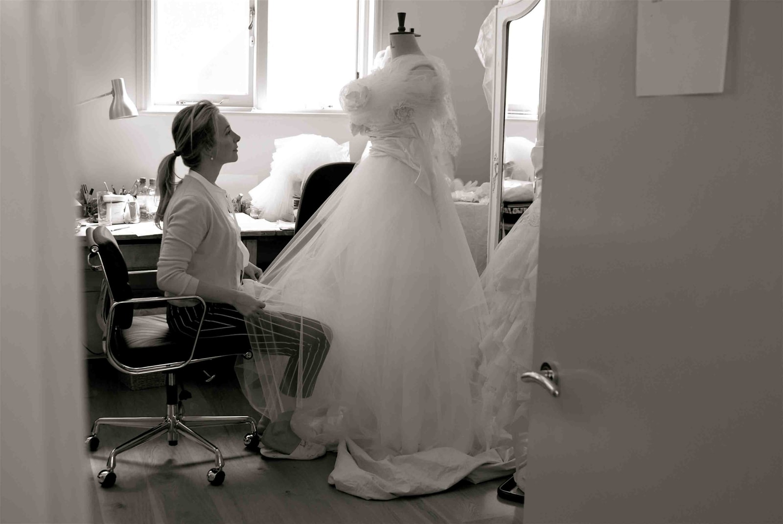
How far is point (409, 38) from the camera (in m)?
3.184
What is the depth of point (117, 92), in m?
3.744
